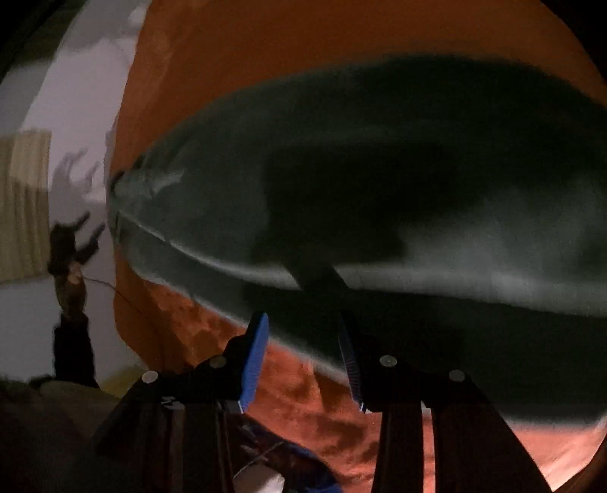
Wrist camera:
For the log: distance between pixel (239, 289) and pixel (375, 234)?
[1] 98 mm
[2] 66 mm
[1]
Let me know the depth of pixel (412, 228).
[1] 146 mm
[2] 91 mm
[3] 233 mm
[2]
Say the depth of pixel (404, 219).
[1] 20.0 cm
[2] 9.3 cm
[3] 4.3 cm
[2]
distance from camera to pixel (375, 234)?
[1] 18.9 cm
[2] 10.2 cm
[2]
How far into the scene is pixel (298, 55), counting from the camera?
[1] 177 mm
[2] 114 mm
[2]
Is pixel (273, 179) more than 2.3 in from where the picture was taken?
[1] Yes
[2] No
[1]
